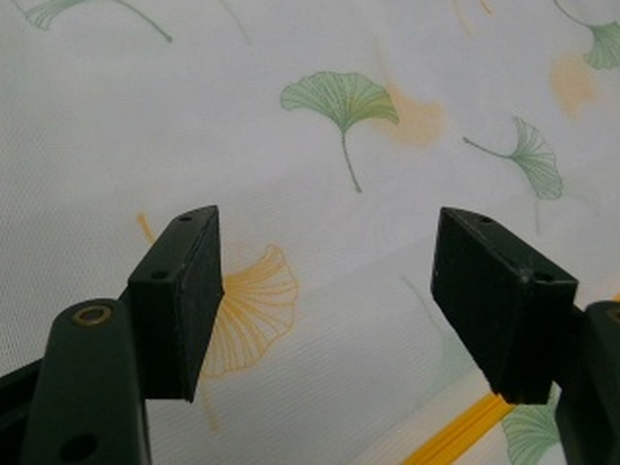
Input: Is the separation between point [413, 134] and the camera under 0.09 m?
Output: no
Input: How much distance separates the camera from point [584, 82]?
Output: 27.7 cm
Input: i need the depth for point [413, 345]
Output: 17.2 cm
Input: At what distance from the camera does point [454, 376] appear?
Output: 17.4 cm
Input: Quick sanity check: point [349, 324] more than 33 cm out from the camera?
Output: no
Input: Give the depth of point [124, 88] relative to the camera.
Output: 16.3 cm
